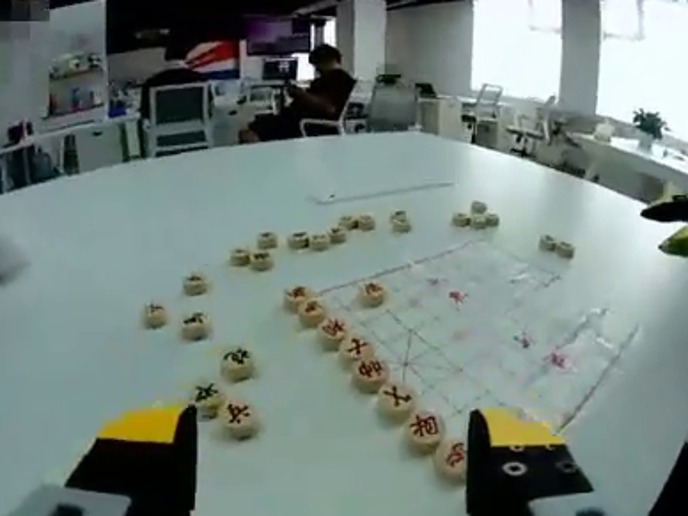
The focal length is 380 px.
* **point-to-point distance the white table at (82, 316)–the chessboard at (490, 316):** 0.4 m
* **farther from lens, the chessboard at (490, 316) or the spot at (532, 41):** the spot at (532, 41)
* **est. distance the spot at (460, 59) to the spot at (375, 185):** 5.6 m
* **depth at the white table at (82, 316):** 0.3 m
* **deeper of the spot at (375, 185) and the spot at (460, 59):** the spot at (460, 59)
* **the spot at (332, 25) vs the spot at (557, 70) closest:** the spot at (557, 70)
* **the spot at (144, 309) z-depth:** 0.3 m
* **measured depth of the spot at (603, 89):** 3.4 m
